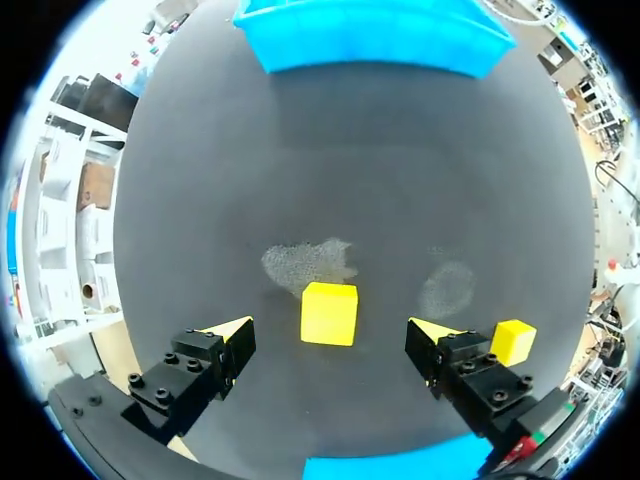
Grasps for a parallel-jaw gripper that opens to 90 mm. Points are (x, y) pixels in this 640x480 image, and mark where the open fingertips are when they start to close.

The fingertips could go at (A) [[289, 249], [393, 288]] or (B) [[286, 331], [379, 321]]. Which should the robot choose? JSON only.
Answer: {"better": "B", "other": "slips"}

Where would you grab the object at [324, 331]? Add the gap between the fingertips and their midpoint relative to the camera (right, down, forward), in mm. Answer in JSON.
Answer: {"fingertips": [[290, 304], [370, 309]], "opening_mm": 52, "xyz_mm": [0, 41, 133]}

